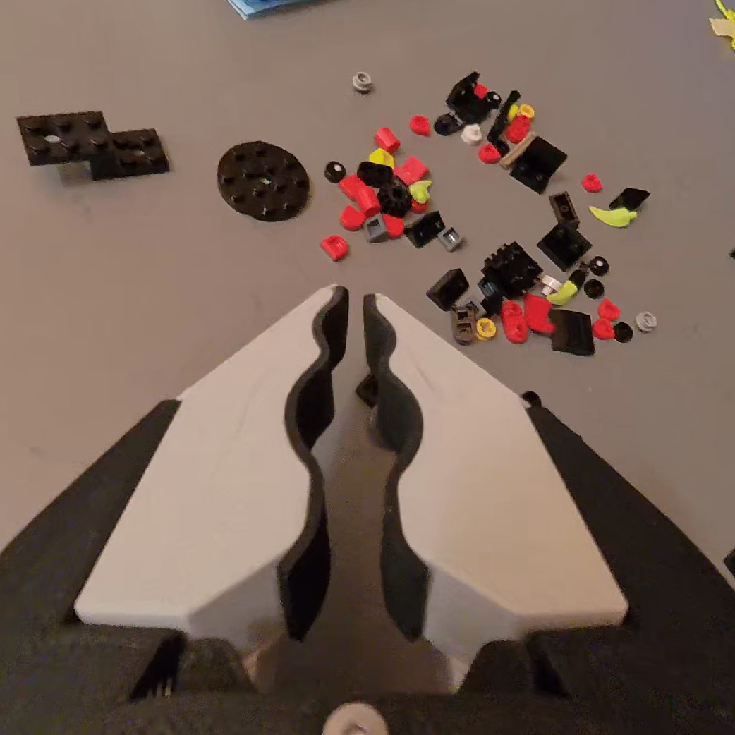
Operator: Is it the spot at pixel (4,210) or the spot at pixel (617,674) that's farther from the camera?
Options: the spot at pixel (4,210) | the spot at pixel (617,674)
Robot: the spot at pixel (4,210)
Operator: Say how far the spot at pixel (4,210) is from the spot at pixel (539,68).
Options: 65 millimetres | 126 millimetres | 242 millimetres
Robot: 242 millimetres
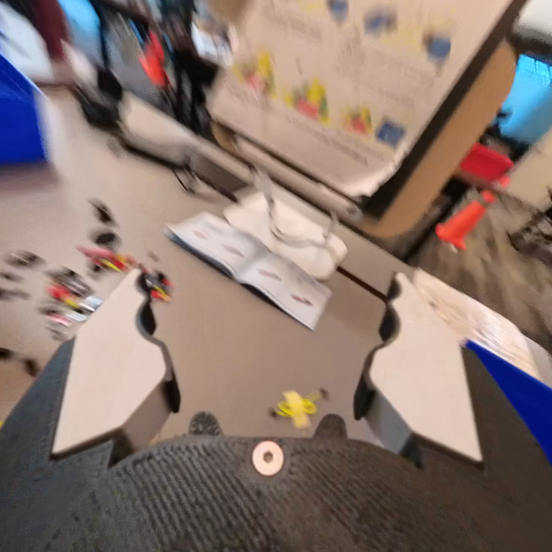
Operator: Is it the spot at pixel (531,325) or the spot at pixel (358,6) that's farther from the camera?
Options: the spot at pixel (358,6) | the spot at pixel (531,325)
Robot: the spot at pixel (531,325)
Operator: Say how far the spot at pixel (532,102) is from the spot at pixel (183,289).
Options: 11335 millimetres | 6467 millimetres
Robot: 6467 millimetres
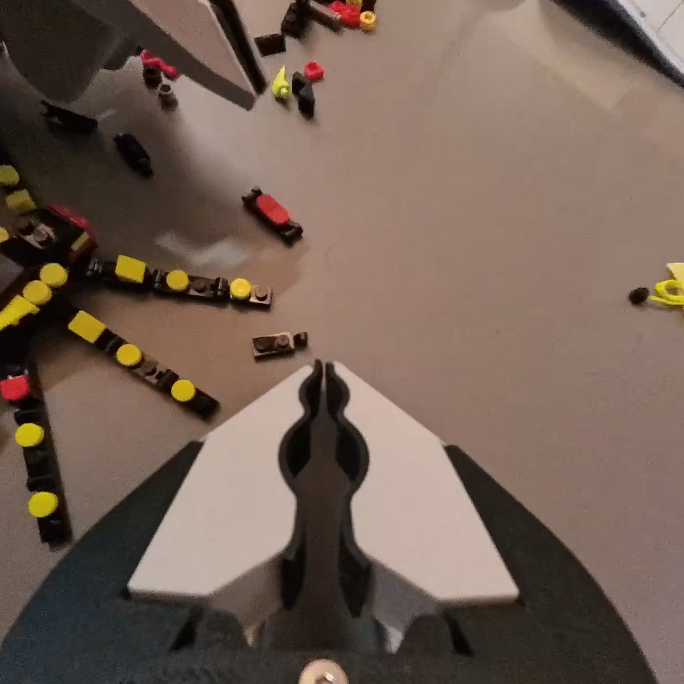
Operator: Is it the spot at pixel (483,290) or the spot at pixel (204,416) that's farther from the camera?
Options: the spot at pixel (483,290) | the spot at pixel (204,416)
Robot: the spot at pixel (483,290)
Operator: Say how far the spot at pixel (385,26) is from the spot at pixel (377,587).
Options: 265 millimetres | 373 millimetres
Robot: 265 millimetres
